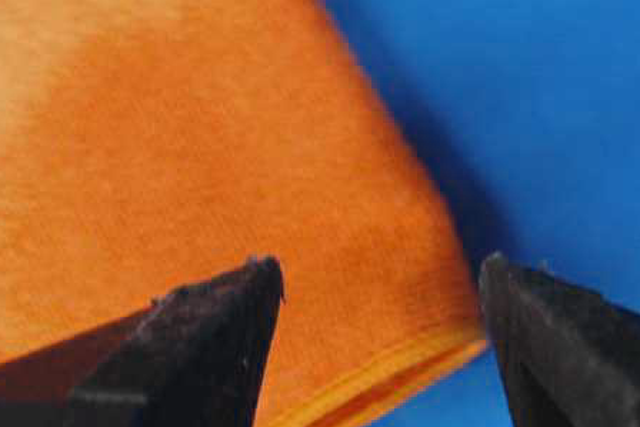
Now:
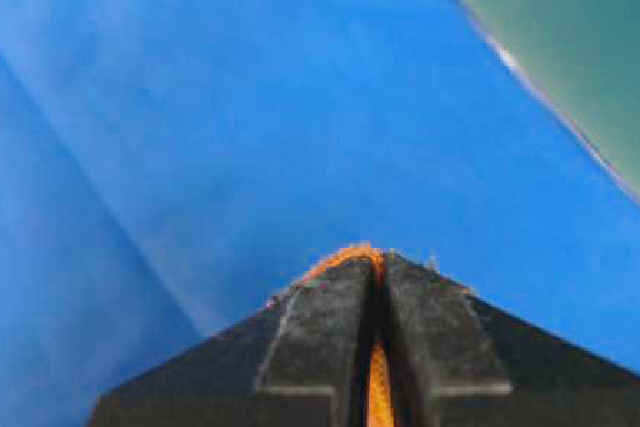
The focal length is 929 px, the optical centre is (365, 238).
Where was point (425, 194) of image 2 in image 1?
out of view
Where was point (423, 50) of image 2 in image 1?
out of view
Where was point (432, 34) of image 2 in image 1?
out of view
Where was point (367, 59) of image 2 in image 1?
out of view
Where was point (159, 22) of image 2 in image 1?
out of view
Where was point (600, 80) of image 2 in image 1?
out of view
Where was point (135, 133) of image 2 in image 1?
out of view
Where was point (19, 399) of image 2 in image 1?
out of view
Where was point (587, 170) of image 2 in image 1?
out of view
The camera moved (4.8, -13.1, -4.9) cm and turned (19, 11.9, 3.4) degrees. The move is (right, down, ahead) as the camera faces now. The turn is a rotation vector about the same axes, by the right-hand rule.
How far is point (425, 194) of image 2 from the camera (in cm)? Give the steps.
Match in image 1: out of view, so can't triangulate
Estimated depth ≈ 35.7 cm
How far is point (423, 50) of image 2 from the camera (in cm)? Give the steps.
Match in image 1: out of view, so can't triangulate
Estimated depth ≈ 38.4 cm
